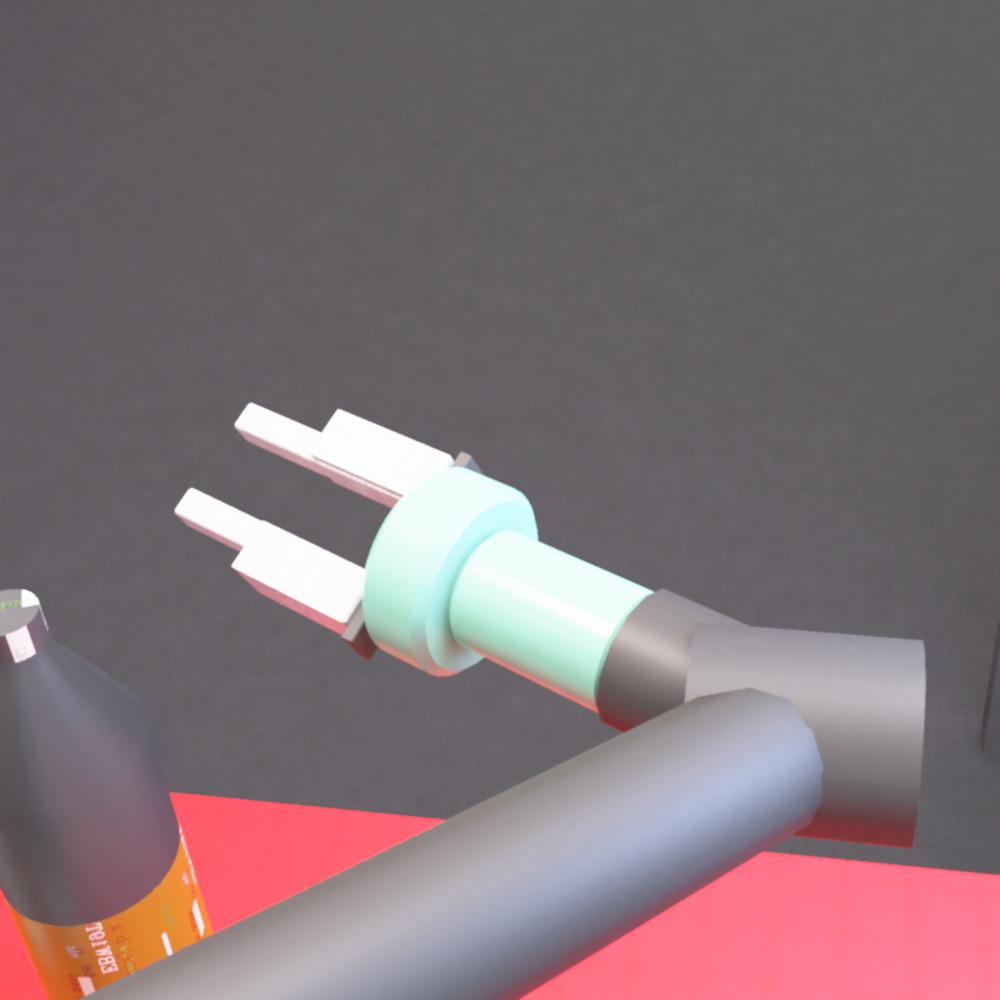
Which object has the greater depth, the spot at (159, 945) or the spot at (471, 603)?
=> The spot at (159, 945).
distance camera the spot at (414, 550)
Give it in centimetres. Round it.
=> 60 cm.
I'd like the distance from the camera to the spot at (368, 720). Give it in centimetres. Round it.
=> 222 cm.
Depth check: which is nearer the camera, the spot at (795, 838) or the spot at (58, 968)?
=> The spot at (58, 968).
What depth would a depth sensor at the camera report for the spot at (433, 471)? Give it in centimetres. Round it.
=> 65 cm.
